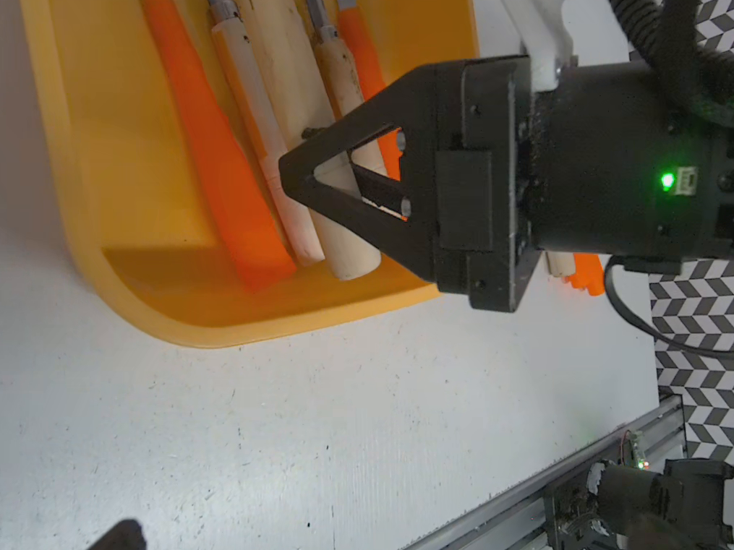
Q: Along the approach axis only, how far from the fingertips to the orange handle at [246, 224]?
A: 16.8 cm.
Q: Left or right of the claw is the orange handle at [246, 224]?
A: Left.
